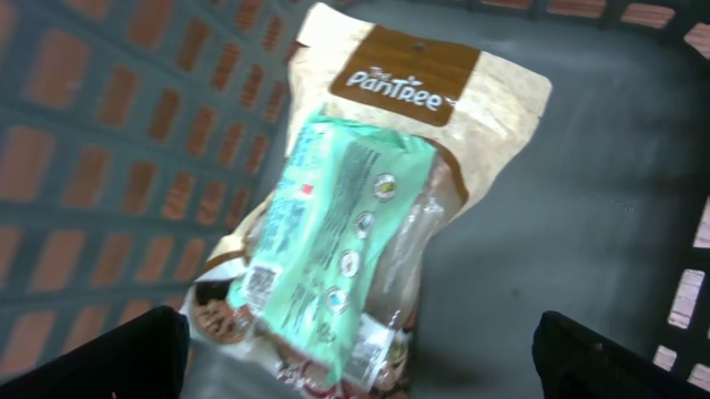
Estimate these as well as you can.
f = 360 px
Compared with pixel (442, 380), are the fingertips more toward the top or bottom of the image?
Top
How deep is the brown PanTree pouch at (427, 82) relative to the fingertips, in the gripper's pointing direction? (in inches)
5.3in
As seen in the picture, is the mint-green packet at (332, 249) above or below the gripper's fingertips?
Above
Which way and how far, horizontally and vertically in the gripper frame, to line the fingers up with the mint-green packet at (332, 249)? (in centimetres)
Left by 1.1cm, then down by 2.5cm
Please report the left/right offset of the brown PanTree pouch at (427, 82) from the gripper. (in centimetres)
Right by 3.9cm
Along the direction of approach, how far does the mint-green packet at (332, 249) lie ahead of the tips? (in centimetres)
7.4cm
